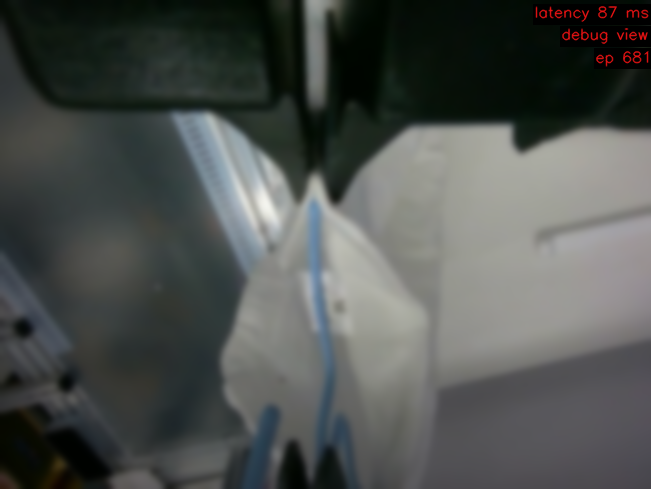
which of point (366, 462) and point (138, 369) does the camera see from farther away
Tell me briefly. Point (138, 369), it's more distant.
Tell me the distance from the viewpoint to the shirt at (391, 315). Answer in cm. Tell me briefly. 17.4cm or so.
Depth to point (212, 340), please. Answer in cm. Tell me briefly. 66.9cm.
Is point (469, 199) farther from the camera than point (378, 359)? Yes
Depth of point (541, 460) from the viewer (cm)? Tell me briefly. About 59.1cm from the camera.
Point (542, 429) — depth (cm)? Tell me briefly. I'd say 63.0cm.
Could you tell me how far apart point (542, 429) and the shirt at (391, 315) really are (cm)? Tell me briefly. I get 62.1cm.
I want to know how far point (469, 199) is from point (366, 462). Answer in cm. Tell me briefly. Best guess: 45.3cm.
